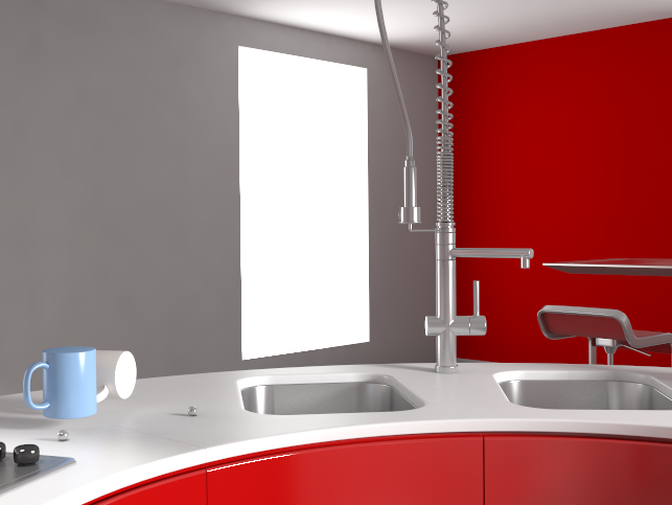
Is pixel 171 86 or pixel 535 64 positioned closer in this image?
pixel 171 86

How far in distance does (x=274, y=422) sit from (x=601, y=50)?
5.95 metres

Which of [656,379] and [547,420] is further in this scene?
[656,379]

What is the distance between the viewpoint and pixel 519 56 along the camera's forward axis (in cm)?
723

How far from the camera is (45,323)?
5.15m

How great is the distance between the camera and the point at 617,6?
6071 millimetres

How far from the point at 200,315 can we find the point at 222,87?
1.50 m

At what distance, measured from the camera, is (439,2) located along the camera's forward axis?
1894 millimetres

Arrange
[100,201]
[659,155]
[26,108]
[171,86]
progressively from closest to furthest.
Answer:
[26,108] → [100,201] → [171,86] → [659,155]

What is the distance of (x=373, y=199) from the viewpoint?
719cm

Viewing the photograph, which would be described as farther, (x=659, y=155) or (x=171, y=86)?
(x=659, y=155)

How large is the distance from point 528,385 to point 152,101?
419 cm

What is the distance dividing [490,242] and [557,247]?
23.6 inches

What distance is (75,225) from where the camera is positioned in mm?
5283

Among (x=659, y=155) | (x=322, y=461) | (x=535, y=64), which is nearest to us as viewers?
(x=322, y=461)

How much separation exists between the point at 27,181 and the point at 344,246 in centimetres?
289

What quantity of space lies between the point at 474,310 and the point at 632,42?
5257 millimetres

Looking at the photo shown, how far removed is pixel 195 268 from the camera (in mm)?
5923

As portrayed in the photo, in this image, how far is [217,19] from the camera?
603 cm

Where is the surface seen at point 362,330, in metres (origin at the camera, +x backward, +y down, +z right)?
(-7.22, 0.61, 0.20)

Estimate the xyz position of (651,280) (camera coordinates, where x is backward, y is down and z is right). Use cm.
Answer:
(-656, 20, 221)

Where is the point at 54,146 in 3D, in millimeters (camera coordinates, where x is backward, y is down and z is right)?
(-5181, -594, -1581)

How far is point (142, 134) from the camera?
18.4ft
